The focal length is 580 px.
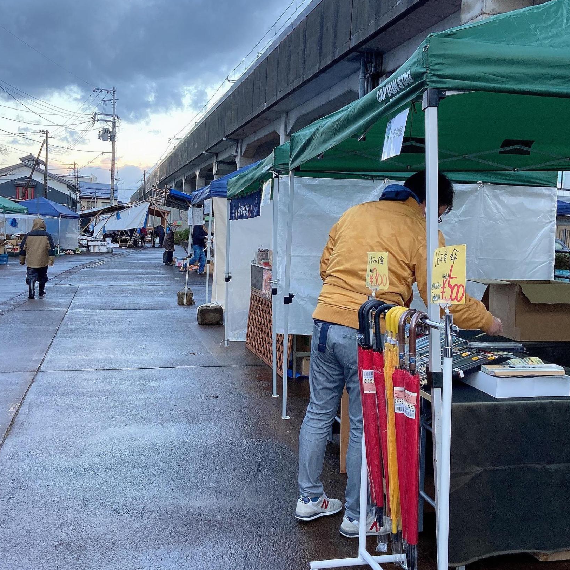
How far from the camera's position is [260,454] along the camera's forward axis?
14.4 ft

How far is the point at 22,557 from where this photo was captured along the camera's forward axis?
9.45 feet

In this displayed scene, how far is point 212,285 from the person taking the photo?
11.0 metres

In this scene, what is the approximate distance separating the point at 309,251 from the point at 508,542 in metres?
3.54

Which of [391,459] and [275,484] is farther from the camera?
[275,484]

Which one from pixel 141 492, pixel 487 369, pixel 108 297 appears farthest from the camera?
pixel 108 297

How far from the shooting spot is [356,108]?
130 inches

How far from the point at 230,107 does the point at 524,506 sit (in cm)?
2016

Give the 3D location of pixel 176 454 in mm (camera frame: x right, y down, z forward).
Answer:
(-817, 1270, 4320)

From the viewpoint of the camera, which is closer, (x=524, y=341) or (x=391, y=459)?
(x=391, y=459)

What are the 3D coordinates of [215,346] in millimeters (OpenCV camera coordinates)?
(-1011, 889, 8378)

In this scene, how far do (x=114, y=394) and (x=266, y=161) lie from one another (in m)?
2.78

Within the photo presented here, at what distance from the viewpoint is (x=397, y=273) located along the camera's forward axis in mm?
2941

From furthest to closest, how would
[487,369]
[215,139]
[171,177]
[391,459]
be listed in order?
[171,177] → [215,139] → [487,369] → [391,459]

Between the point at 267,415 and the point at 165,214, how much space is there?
34.9 metres

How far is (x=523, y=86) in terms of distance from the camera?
2.49m

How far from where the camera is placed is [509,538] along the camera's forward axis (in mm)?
2837

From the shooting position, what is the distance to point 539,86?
2509 millimetres

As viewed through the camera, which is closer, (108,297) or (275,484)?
(275,484)

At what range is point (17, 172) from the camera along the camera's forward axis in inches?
2818

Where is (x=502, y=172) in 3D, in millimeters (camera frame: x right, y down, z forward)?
(2214, -1151, 6003)

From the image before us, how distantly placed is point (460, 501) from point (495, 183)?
4311mm

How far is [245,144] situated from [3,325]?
544 inches
